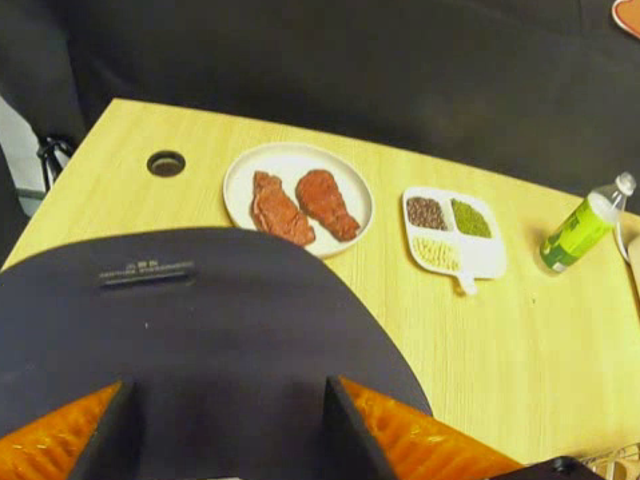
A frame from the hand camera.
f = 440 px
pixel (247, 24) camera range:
56.6 centimetres.
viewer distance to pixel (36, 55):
66.4 centimetres.
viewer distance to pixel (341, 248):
53.4 centimetres.
